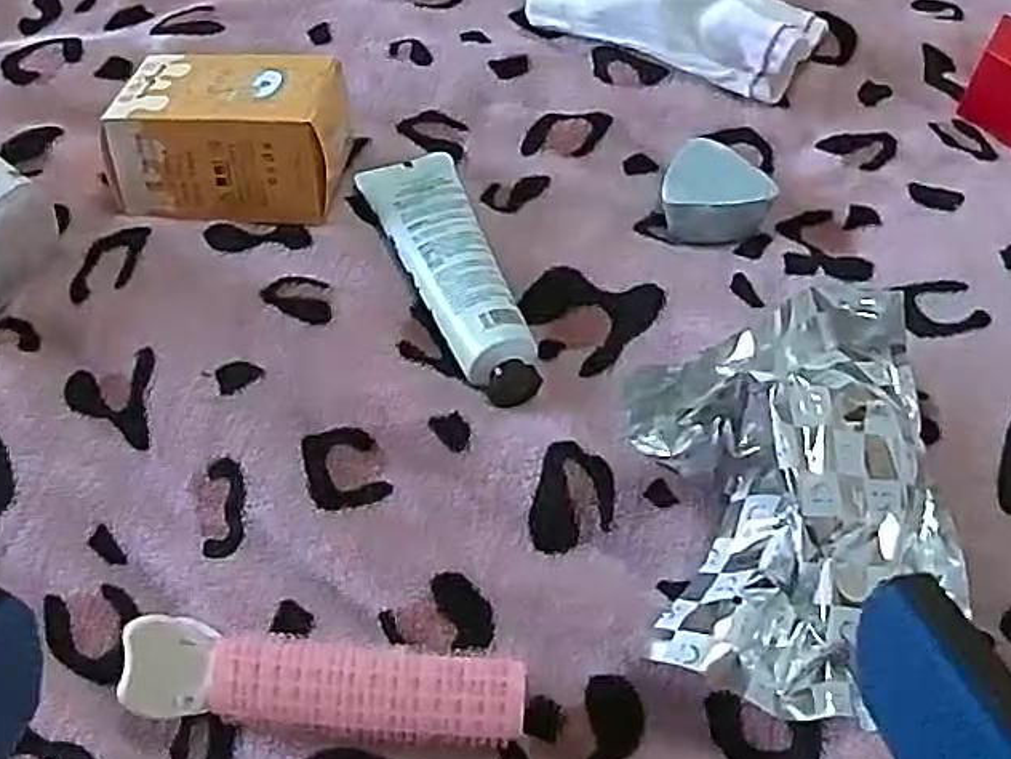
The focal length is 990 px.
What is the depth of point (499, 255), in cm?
34.8
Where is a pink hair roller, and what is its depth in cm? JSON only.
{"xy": [328, 684], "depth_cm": 23.6}
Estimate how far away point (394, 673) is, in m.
0.24
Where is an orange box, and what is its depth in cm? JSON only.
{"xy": [224, 136], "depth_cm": 33.1}
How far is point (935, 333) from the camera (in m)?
0.32
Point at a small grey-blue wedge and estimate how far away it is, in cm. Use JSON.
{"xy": [715, 192], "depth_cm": 34.4}
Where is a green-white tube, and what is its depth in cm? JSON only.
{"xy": [448, 273], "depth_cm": 32.5}
